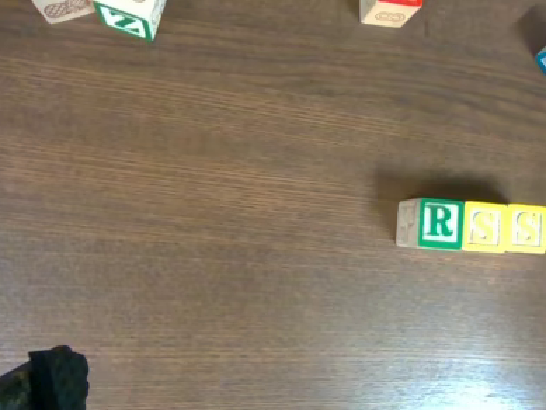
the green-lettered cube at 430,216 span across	40 mm.
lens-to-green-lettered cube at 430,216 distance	275 mm.
